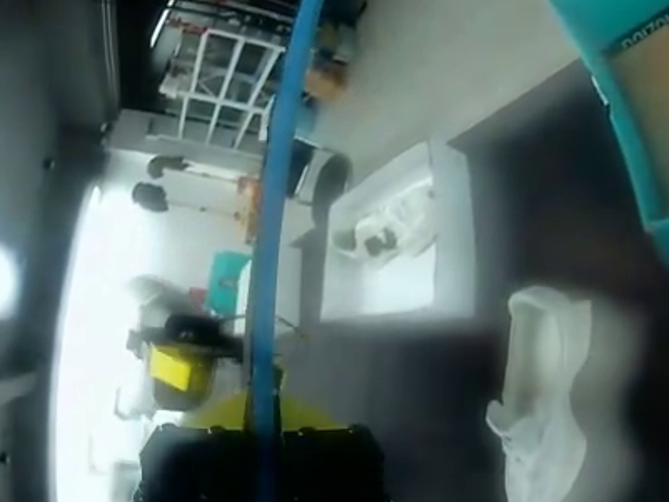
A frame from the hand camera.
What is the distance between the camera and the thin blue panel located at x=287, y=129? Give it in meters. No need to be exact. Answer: 0.10 meters.
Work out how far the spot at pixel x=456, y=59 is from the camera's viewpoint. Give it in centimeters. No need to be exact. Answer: 173 centimeters.
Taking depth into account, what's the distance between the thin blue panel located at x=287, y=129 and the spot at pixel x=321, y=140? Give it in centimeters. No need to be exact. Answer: 346 centimeters.
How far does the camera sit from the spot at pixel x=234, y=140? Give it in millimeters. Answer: 4770 millimeters.
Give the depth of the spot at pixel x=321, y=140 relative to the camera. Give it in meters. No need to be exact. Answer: 3.40 meters.
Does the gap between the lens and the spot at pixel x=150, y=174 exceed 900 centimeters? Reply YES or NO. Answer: NO.
